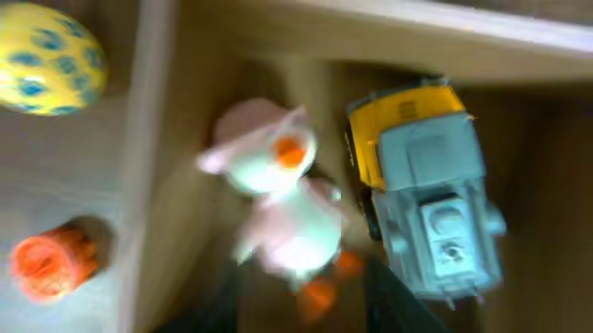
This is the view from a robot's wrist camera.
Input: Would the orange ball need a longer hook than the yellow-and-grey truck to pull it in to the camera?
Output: Yes.
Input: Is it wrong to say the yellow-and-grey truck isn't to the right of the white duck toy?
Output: Yes.
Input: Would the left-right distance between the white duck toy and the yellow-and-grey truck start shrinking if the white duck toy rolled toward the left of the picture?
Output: No.
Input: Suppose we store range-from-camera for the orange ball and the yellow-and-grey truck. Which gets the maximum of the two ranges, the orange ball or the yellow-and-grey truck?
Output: The orange ball.
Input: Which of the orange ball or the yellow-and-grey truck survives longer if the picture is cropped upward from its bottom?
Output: The yellow-and-grey truck.
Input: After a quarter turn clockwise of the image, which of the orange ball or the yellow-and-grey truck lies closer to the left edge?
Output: The orange ball.
